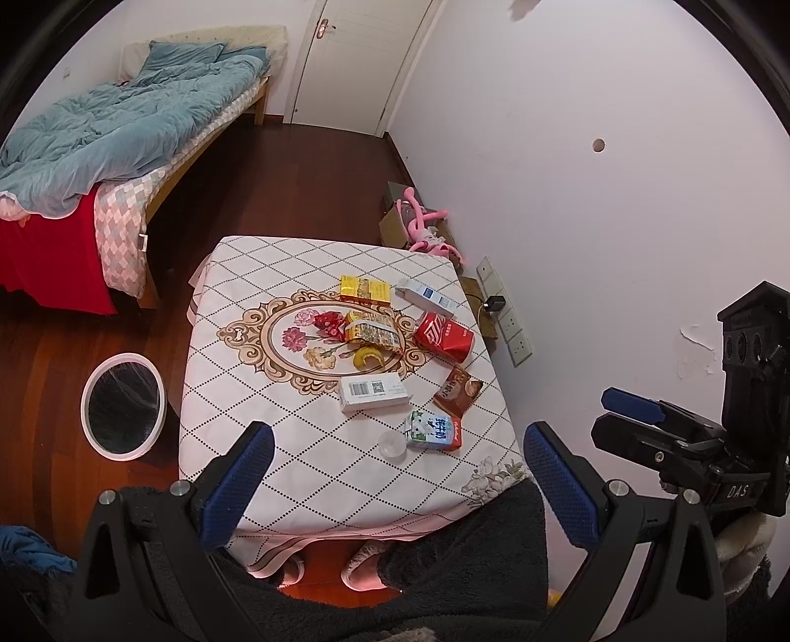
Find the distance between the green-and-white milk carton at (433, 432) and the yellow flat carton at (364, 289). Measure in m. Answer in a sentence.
From the green-and-white milk carton at (433, 432) to the yellow flat carton at (364, 289) it is 0.295 m.

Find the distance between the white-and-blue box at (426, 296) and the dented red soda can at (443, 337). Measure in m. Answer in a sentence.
From the white-and-blue box at (426, 296) to the dented red soda can at (443, 337) it is 0.126 m.

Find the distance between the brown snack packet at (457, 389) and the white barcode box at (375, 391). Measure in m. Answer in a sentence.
From the brown snack packet at (457, 389) to the white barcode box at (375, 391) it is 0.160 m.

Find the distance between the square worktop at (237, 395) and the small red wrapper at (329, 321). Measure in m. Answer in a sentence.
From the square worktop at (237, 395) to the small red wrapper at (329, 321) it is 0.204 m.

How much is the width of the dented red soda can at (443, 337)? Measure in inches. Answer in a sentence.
Measured across, the dented red soda can at (443, 337) comes to 3.0 in.

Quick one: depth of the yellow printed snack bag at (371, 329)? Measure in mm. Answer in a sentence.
The camera sees the yellow printed snack bag at (371, 329) at a depth of 505 mm.

